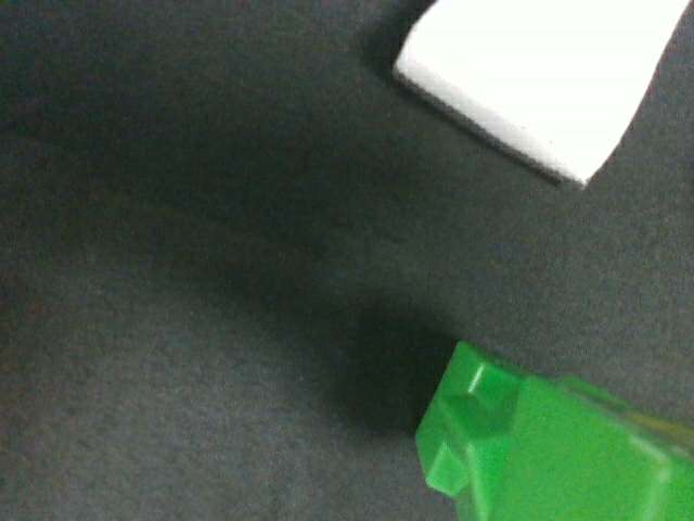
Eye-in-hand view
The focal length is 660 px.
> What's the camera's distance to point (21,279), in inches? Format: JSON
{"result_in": 7.4}
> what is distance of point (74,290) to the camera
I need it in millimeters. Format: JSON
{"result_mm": 188}
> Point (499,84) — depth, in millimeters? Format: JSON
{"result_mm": 166}
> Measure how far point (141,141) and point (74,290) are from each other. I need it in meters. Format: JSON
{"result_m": 0.046}
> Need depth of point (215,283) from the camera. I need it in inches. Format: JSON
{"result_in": 7.4}
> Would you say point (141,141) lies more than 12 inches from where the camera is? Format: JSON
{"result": false}
